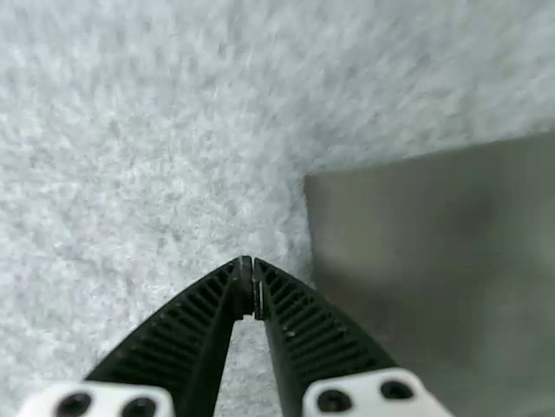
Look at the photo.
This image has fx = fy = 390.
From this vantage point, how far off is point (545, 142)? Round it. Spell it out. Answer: fifteen centimetres
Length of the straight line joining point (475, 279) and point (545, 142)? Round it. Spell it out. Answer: six centimetres
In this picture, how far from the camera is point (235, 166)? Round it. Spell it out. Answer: fifteen centimetres
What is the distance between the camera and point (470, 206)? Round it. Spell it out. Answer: fifteen centimetres
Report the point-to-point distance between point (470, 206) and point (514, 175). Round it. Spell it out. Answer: two centimetres
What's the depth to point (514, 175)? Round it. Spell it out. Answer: fifteen centimetres
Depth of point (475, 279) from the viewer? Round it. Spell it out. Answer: sixteen centimetres
